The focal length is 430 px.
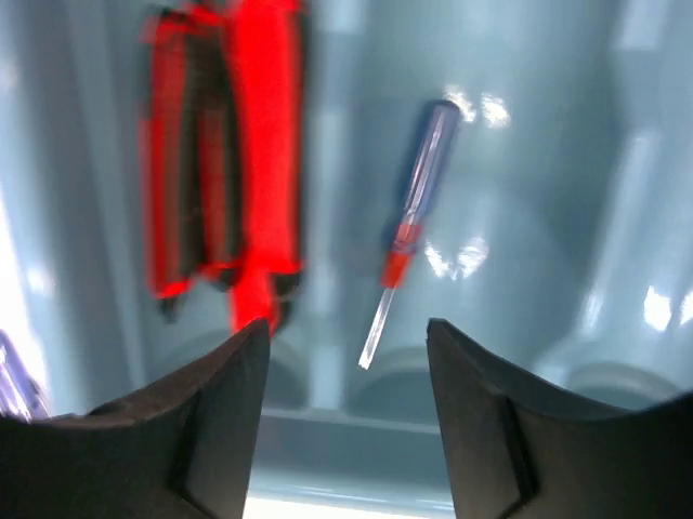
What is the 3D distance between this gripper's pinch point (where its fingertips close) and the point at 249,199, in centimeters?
10.0

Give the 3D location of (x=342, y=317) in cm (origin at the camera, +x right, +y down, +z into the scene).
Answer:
(-0.5, 3.3, 25.4)

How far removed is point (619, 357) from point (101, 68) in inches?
12.57

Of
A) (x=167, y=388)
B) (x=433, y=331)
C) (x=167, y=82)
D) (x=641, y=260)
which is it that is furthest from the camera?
(x=641, y=260)

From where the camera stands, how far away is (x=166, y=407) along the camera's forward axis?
0.244ft

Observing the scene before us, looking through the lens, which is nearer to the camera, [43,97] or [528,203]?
[43,97]

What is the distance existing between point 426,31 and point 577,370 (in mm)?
211

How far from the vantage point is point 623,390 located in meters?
0.258

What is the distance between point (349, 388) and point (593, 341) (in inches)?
5.85

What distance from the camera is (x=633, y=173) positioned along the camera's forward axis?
8.51 inches

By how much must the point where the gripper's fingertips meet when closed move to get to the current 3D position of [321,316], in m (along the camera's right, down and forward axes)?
(-0.017, 0.009, 0.108)

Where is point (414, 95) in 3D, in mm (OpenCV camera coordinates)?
(32, -85, 216)

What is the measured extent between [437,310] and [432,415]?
0.062 m

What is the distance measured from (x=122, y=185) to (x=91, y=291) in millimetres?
54

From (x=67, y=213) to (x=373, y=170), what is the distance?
5.71 inches

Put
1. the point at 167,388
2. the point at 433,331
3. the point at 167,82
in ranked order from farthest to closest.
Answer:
the point at 167,82 > the point at 433,331 > the point at 167,388

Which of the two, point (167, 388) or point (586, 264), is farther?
point (586, 264)

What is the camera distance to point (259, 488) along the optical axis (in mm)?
211

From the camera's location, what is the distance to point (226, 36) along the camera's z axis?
188 mm

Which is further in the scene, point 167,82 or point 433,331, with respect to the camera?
point 167,82

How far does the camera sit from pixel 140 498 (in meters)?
0.061

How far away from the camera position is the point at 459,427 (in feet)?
0.346

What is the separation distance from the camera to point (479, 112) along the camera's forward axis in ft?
0.720

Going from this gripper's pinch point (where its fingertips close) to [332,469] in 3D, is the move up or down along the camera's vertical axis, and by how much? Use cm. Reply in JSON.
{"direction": "down", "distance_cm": 8.2}

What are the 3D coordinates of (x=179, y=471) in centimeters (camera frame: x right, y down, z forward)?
(-2.9, 3.5, 7.1)

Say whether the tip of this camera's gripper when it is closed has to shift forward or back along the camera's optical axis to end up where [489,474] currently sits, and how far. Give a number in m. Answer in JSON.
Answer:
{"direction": "back", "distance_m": 0.065}

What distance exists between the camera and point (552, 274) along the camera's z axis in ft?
0.789
